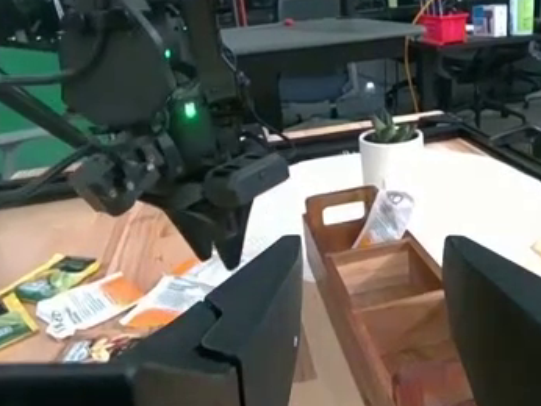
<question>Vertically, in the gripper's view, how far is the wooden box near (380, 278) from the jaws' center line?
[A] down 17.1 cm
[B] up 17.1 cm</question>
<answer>A</answer>
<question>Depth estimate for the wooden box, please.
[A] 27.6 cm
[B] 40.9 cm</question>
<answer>B</answer>
